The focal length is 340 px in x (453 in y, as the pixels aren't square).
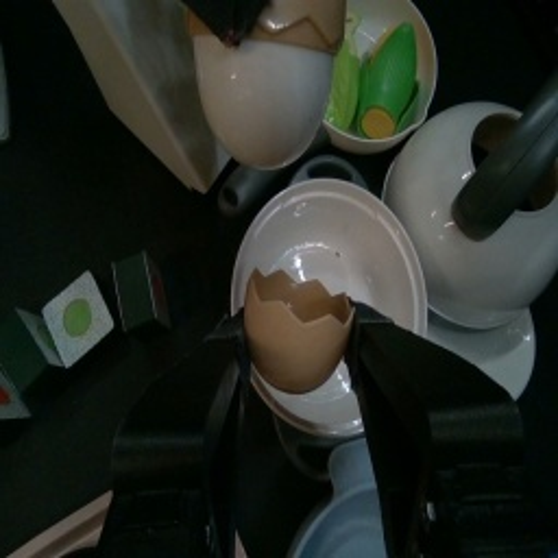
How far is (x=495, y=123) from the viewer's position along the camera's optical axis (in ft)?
0.765

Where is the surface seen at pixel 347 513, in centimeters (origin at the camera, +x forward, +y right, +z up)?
(21.9, 4.4, -11.3)

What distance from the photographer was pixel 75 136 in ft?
0.949

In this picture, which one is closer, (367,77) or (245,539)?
(245,539)

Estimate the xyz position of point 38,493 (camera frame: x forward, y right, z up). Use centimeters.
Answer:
(22.8, -16.2, -10.8)

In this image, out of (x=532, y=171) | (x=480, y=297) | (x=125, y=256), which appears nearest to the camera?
(x=532, y=171)

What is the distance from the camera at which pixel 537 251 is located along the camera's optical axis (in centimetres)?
20.7

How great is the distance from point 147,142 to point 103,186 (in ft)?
0.151

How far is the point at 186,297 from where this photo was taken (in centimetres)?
26.3

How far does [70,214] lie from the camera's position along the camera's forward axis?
0.897ft

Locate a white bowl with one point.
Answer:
[332, 236]

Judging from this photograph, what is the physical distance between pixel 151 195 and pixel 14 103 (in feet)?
0.460

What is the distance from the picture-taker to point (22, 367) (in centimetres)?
21.8

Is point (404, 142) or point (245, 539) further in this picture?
point (404, 142)

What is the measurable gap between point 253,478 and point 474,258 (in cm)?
18.3

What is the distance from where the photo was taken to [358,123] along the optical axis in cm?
28.1

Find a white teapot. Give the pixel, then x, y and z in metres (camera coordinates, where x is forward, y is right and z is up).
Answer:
(484, 186), at (0.183, 0.111, 0.038)

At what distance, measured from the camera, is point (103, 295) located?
0.848 ft

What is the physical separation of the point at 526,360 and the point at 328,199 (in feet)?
0.561
